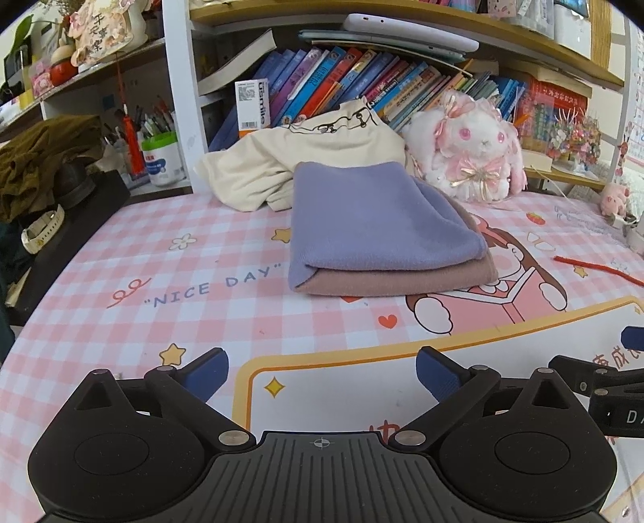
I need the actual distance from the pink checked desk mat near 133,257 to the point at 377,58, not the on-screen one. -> 52 cm.
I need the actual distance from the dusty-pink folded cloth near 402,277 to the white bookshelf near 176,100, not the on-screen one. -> 44 cm.
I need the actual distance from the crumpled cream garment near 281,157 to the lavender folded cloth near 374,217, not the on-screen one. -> 22 cm.
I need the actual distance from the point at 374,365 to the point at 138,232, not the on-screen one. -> 40 cm.
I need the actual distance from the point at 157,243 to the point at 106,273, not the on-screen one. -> 9 cm.
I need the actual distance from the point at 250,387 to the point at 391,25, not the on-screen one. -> 49 cm.
